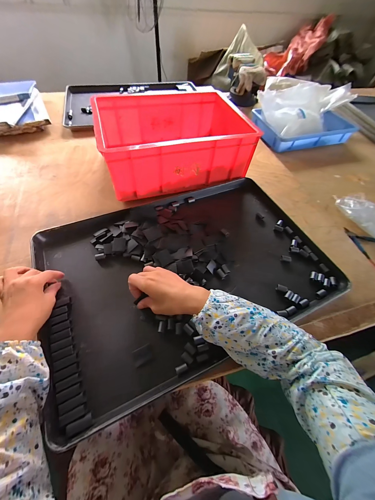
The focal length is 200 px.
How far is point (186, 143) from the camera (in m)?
0.537
